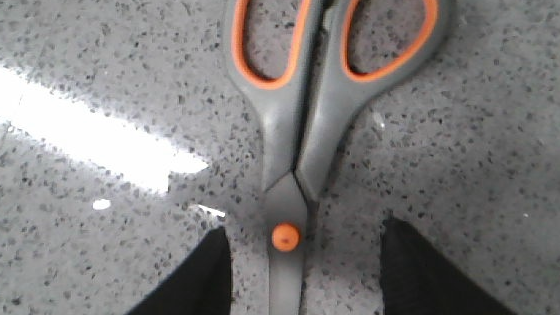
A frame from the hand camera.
- How far does the arm still need to advance before the fingertips are even with the scissors @ column 292, row 99? I need it in mm.
- 68 mm
- how much sideways and how much vertical for the gripper to target the scissors @ column 292, row 99
I need it in mm.
- 6 mm left, 20 mm up
